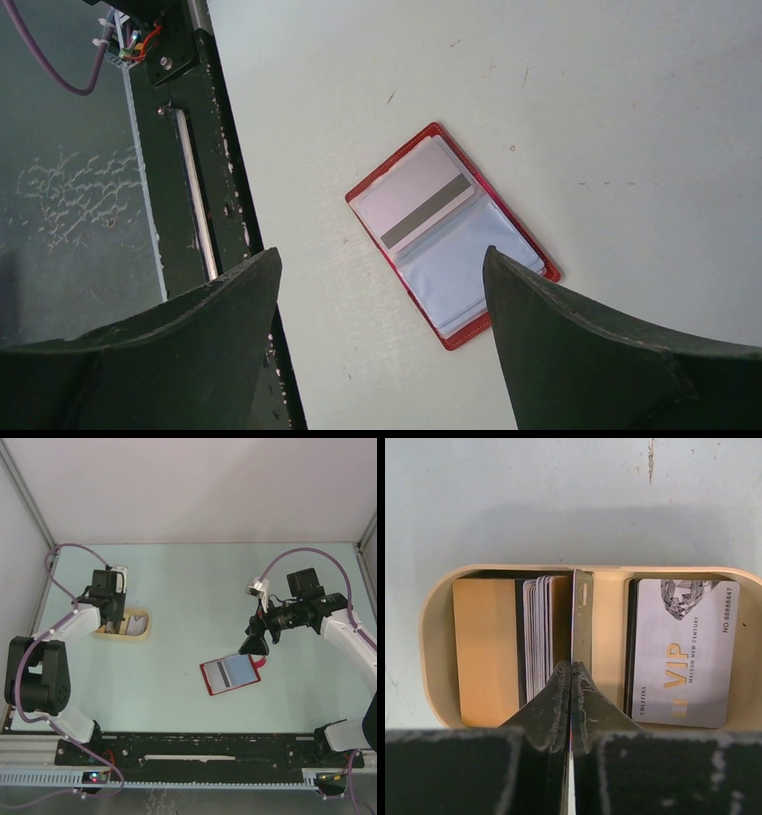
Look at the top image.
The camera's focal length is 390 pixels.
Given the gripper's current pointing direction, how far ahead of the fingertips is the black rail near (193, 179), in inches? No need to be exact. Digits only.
8

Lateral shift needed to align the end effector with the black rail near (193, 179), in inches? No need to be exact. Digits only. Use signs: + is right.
-8

